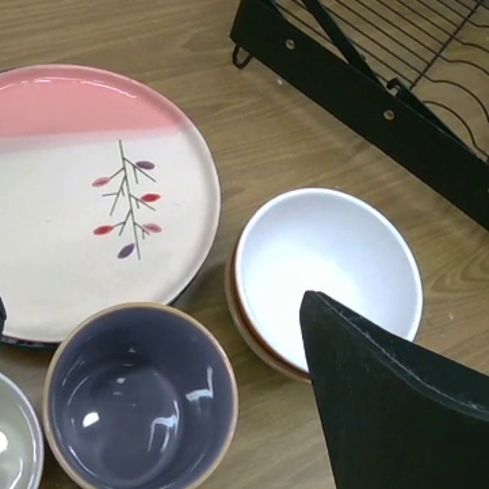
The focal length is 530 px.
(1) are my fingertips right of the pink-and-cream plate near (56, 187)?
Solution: yes
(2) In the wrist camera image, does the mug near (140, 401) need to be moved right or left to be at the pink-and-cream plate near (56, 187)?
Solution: left
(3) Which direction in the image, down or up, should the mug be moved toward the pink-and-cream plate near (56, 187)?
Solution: up
